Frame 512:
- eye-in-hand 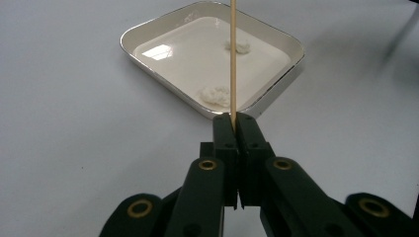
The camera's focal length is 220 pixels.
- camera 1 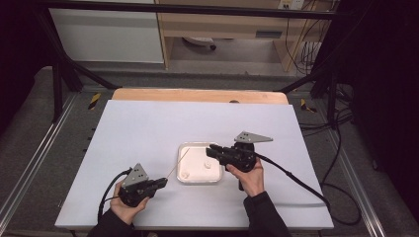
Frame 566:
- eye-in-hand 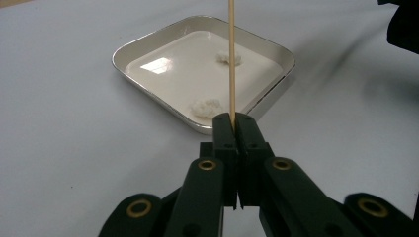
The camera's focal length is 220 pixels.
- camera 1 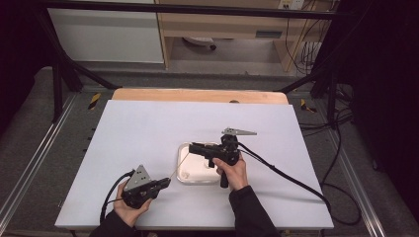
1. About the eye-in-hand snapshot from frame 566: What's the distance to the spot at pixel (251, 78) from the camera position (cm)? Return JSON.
{"answer_cm": 22.7}
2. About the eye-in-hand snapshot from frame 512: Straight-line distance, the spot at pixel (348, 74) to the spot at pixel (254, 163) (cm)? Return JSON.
{"answer_cm": 22.4}
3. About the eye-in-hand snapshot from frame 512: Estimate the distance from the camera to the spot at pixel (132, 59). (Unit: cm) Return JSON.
{"answer_cm": 19.9}
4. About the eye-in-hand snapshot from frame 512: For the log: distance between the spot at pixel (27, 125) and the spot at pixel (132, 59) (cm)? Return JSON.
{"answer_cm": 9.7}
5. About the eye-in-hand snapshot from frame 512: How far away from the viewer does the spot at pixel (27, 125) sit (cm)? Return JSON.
{"answer_cm": 16.0}
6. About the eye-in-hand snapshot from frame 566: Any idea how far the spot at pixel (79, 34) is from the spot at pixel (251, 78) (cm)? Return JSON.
{"answer_cm": 22.3}
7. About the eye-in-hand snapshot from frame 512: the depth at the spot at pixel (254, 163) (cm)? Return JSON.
{"answer_cm": 7.3}
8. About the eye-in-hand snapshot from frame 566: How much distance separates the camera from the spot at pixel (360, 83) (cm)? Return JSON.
{"answer_cm": 23.7}
